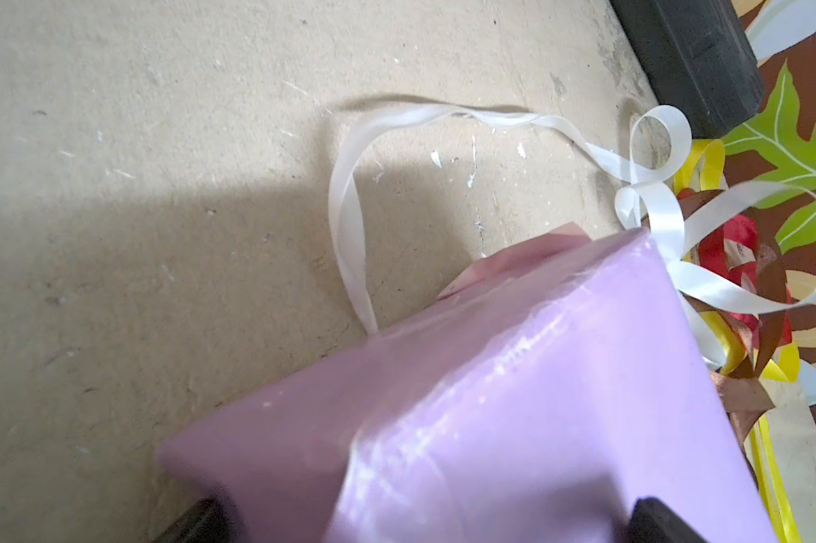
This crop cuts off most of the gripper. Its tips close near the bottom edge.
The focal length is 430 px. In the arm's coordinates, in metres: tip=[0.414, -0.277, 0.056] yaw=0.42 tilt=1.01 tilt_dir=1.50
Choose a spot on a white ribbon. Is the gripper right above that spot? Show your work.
White ribbon: at (645, 197)
Where the gripper would land: (431, 525)
Gap right in the picture ≈ 0.219 m
Gap up in the picture ≈ 0.178 m
Picture right, in the arm's axes = (cos(yaw), sin(yaw)) = (cos(0.42), sin(0.42)) = (0.913, 0.408)
Picture up, in the arm's axes = (-sin(yaw), cos(yaw)) = (-0.408, 0.913)
Move = gap right × picture right + gap up × picture up = 0.219 × (0.913, 0.408) + 0.178 × (-0.408, 0.913) = (0.127, 0.252) m
Goal = tip + move = (0.414, -0.277) + (0.127, 0.252) = (0.541, -0.025) m
Length of the move = √(0.127² + 0.252²) = 0.282 m
Lined up (within 0.02 m)? 0.282 ≥ 0.02, so no
